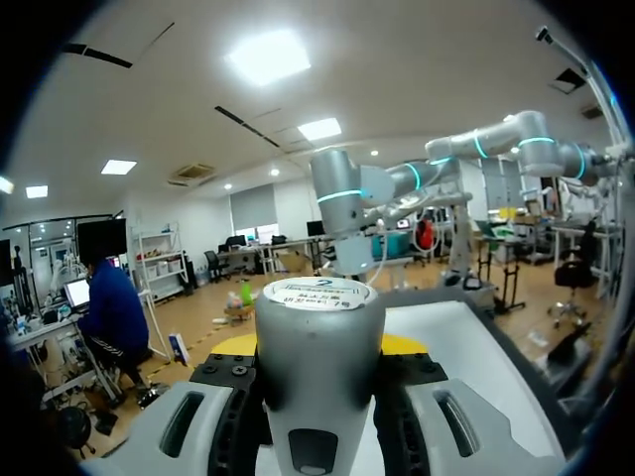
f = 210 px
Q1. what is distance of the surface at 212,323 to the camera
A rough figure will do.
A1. 2.4 m, roughly.

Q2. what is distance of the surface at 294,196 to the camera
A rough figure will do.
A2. 5.4 m, roughly.

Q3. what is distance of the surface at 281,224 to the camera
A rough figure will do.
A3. 5.5 m, roughly.

